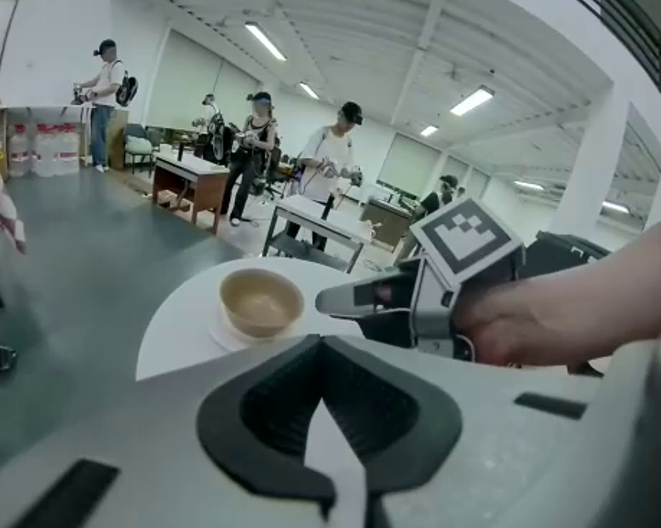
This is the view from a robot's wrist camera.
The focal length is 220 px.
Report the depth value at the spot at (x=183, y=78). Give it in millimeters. The camera is 2585 millimeters from the spot at (x=183, y=78).
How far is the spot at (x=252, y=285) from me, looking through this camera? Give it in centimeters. Roughly 32.6 centimeters from the viewpoint.
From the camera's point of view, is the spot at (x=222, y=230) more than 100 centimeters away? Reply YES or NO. YES
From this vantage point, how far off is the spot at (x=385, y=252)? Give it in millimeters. The spot at (x=385, y=252) sits about 3763 millimeters away.
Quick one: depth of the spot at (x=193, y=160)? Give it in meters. It's 1.601 meters away.
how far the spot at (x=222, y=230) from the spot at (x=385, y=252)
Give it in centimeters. ~265.5 centimeters
